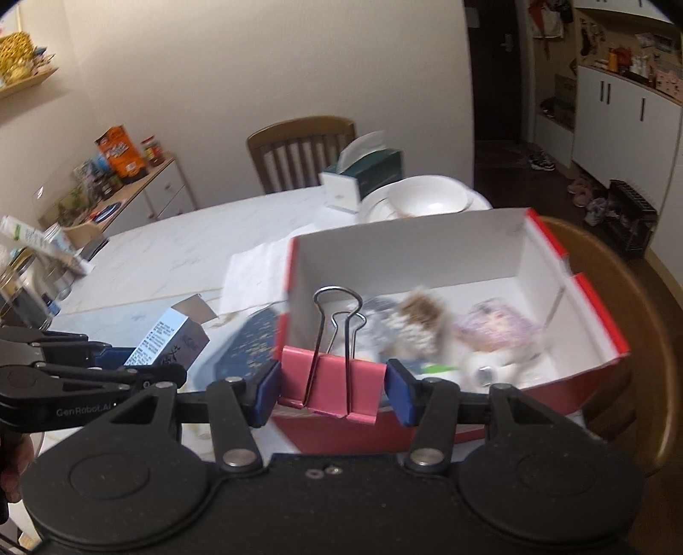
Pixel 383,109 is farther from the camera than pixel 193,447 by 0.799 m.
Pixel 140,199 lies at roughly 0.976 m from the camera.
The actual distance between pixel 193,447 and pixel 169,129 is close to 1.331 m.
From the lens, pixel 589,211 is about 1.501 m away.
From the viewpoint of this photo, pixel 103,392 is 0.125 m away.
